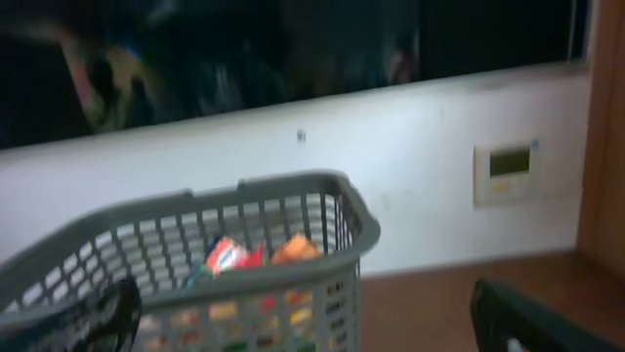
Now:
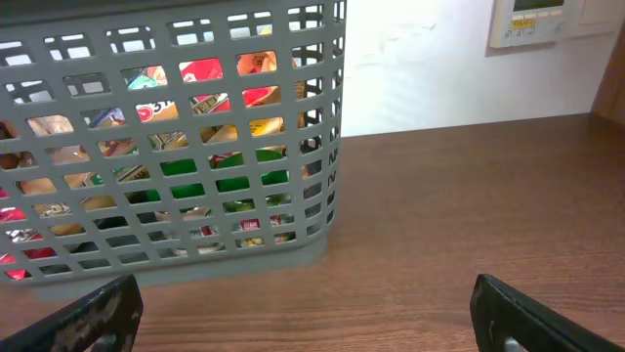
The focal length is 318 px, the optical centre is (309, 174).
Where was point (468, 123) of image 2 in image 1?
[468, 260]
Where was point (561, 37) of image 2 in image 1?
[534, 192]
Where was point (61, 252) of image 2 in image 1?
out of view
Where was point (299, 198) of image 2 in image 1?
out of view
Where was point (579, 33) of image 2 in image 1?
[548, 189]
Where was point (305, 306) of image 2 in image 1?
out of view
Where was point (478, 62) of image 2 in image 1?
[468, 213]
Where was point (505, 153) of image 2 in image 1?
hidden
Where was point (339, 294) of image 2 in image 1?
out of view
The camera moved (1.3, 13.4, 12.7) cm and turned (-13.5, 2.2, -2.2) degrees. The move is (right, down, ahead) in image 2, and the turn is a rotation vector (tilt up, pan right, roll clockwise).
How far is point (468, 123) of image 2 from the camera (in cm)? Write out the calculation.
Match in image 1: (468, 260)
Lens distortion: small
Without the rotation = (468, 260) rotated by (13.5, -2.2, 2.2) degrees = (446, 188)
Disparity in y = 188 - 123 = 65 px
Pixels from centre = 188 - 174 = 14 px
Depth = (focal length * move down - pixels from centre * move ahead) / disparity = (318 * 13.4 - 14 * 12.7) / 65 = (4261.2 - 177.8) / 65 = 4083.4 / 65 = 62.8 cm
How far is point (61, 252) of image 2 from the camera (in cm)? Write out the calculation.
Match in image 1: out of view, so can't triangulate
Depth ~ 28.0 cm
